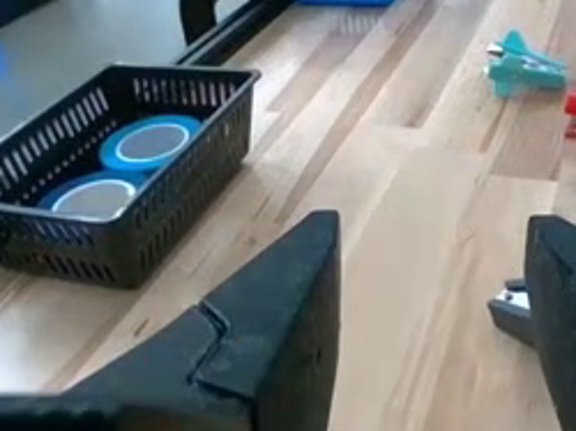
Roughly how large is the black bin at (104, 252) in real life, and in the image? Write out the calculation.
True size ≈ 17.1 cm
Opposite edges: (0, 264), (255, 73)
Size in pixels = √((255 - 0)² + (264 - 73)²) = 319 px
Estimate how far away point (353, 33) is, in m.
0.626
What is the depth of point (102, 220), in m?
0.338
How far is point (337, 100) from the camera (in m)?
0.522
